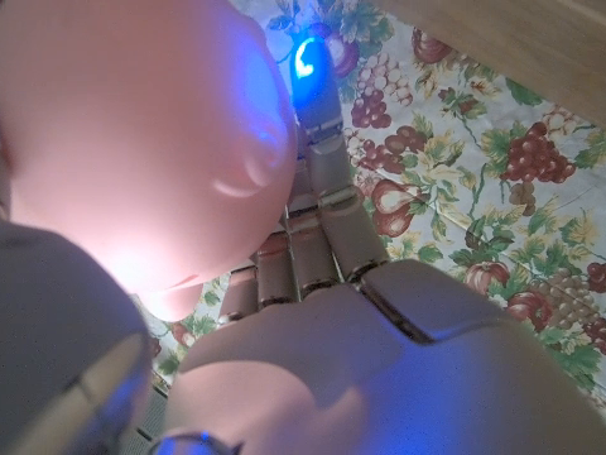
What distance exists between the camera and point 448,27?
0.419 metres

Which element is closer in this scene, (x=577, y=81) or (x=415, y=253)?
(x=577, y=81)

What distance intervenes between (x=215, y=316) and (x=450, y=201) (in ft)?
1.576

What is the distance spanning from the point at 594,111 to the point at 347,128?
308 millimetres

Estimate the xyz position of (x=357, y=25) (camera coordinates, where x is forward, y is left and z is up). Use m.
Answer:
(0.467, -0.082, 0.290)

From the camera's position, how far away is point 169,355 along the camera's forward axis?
624mm

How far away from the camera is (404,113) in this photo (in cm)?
47.9

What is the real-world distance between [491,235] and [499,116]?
164 mm

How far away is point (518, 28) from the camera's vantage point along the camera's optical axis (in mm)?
358

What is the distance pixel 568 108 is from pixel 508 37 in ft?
0.516

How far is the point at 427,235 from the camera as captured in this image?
49.9 cm

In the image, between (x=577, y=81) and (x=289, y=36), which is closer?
(x=577, y=81)

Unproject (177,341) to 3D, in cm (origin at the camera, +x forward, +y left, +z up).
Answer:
(61.6, 29.4, -24.4)

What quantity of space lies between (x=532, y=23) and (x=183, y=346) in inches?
28.99

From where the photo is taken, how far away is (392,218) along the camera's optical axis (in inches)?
19.74

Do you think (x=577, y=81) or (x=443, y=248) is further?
(x=443, y=248)

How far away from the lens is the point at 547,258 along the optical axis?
49.1cm

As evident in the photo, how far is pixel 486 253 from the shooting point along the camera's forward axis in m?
0.496

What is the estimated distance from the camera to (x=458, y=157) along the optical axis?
48.1 cm

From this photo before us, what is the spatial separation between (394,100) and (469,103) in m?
0.105

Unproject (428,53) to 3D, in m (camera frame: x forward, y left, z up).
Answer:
(0.466, -0.185, 0.242)
